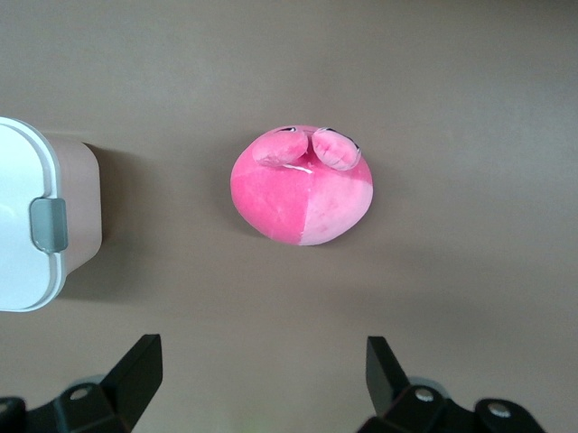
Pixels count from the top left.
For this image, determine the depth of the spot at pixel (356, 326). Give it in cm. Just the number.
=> 58.2
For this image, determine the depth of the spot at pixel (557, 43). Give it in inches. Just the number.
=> 19.1
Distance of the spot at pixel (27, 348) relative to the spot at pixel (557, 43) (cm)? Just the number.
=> 97.4
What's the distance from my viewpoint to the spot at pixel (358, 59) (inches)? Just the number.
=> 19.6
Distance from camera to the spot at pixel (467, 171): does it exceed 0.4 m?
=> yes
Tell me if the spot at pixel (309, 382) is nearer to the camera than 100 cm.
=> yes
